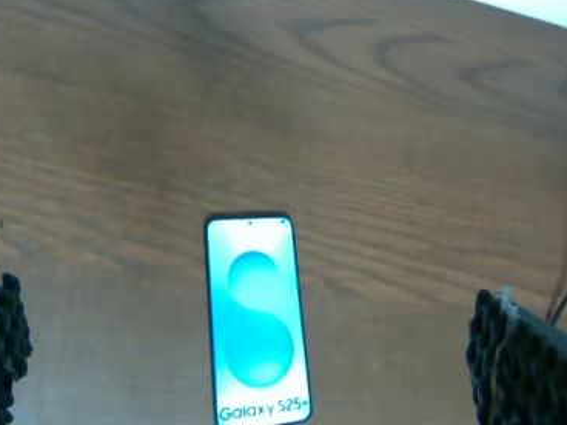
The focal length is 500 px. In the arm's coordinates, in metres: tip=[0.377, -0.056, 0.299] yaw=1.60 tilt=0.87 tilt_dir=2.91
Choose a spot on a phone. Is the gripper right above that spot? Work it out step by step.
Phone: at (261, 384)
Where the gripper would land: (129, 339)
Offset right in the image ≈ 0.100 m
Offset up in the image ≈ -0.031 m
Image right, in the arm's axes = (cos(yaw), sin(yaw)) = (cos(1.60), sin(1.60)) = (-0.029, 1.000)
Image up, in the arm's axes = (-sin(yaw), cos(yaw)) = (-1.000, -0.029)
Move = offset right · image right + offset up · image up = 0.100 · (-0.029, 1.000) + (-0.031) · (-1.000, -0.029) = (0.028, 0.101) m
Goal = tip + move = (0.377, -0.056) + (0.028, 0.101) = (0.405, 0.045) m
Distance to move = √(0.028² + 0.101²) = 0.105 m
Lined up (within 0.02 m)? 0.105 ≥ 0.02, so no
